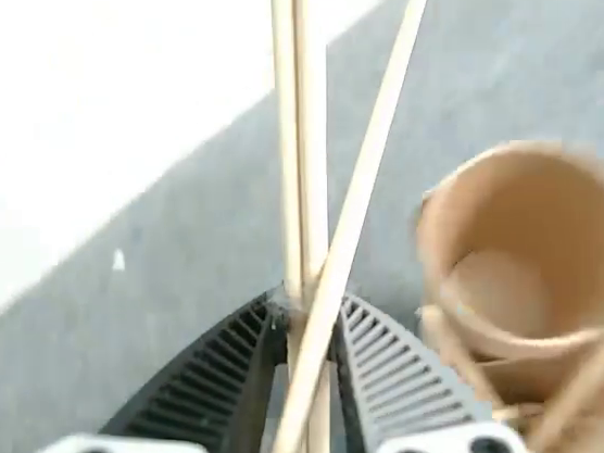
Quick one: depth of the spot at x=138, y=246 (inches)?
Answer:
Approximately 17.0 in
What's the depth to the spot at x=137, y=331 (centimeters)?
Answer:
Approximately 39.6 cm
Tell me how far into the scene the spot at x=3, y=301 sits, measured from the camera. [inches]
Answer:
Approximately 17.1 in
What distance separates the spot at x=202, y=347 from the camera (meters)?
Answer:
Approximately 0.105 m
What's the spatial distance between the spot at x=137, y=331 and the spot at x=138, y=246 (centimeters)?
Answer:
Approximately 7.7 cm
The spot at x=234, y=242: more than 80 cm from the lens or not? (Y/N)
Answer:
N
